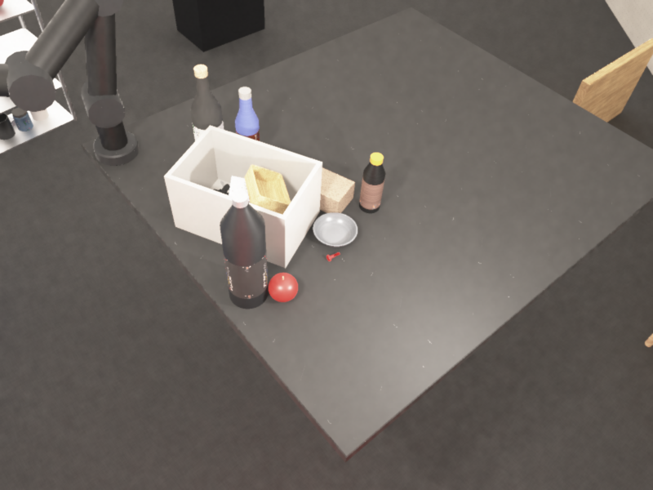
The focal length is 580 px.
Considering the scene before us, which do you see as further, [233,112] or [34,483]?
[34,483]

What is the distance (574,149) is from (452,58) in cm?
53.9

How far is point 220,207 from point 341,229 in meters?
0.32

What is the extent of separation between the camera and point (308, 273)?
1.35 m

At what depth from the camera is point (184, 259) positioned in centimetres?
136.3

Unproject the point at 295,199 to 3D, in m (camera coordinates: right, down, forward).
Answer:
(-0.067, -0.099, 1.269)

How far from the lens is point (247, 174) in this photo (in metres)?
1.36

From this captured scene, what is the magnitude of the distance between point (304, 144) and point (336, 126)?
0.425 ft

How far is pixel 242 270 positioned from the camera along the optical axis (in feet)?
3.85

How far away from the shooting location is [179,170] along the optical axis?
132.8 centimetres

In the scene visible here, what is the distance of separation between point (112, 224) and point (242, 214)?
5.806ft

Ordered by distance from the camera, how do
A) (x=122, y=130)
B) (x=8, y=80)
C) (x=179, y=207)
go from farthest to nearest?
(x=122, y=130) → (x=179, y=207) → (x=8, y=80)

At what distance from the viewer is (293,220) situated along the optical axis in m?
1.29

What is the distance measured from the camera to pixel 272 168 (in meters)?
1.42

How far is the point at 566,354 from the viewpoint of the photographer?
2329 mm

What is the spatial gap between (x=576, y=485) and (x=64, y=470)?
1.75 metres

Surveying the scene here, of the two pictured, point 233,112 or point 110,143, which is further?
point 233,112

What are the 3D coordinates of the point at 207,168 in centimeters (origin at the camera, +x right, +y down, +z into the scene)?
(-30.0, -19.3, 146.0)

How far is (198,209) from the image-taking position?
1333 mm

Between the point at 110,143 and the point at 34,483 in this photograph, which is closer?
the point at 110,143

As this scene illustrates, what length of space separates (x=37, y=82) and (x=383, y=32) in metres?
1.25

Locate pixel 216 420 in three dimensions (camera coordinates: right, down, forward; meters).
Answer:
(-0.396, 0.631, 2.085)

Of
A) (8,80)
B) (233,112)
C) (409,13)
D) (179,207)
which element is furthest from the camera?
(409,13)
